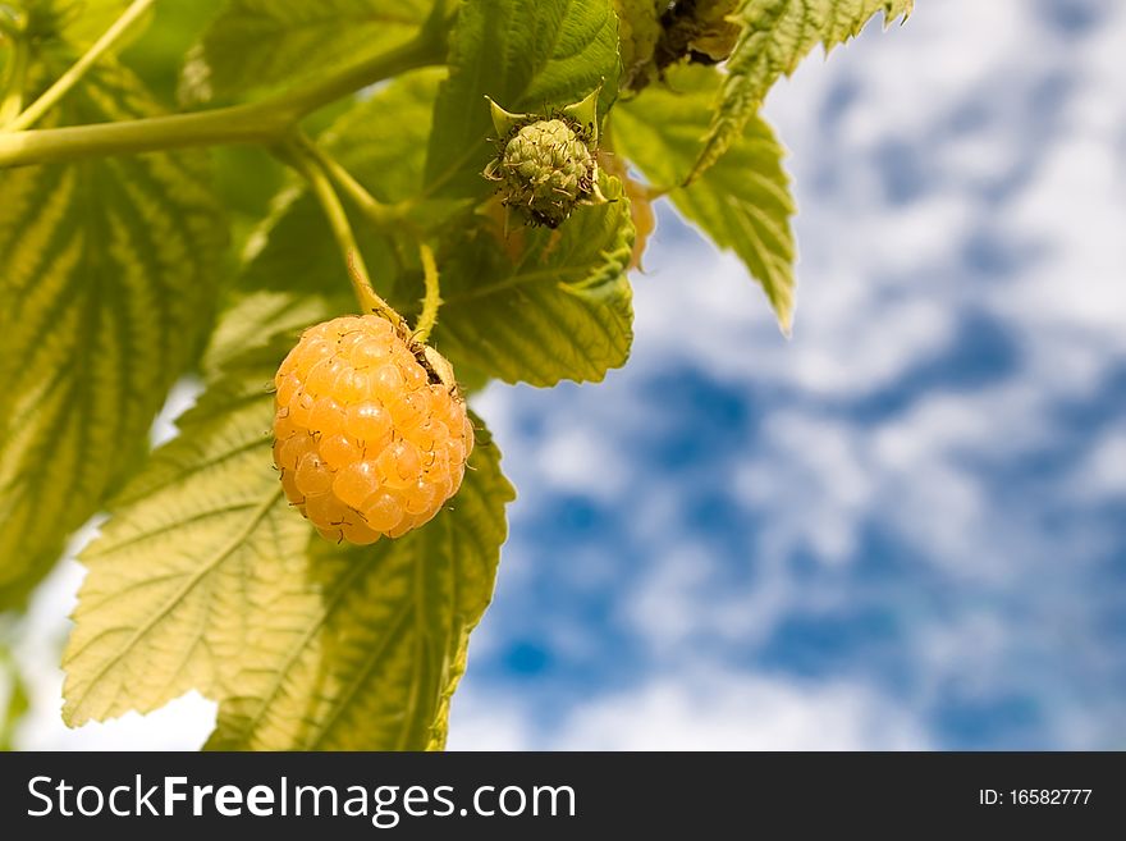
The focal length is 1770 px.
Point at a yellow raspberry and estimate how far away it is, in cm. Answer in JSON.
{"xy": [369, 430], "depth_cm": 15.0}
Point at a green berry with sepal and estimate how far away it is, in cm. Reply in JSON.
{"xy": [547, 160], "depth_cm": 14.7}
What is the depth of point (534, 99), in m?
0.16
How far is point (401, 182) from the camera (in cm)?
20.7
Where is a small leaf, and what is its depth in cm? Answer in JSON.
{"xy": [381, 634], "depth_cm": 18.4}
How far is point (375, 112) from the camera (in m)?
0.21
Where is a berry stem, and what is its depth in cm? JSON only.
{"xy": [338, 227], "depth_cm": 17.1}
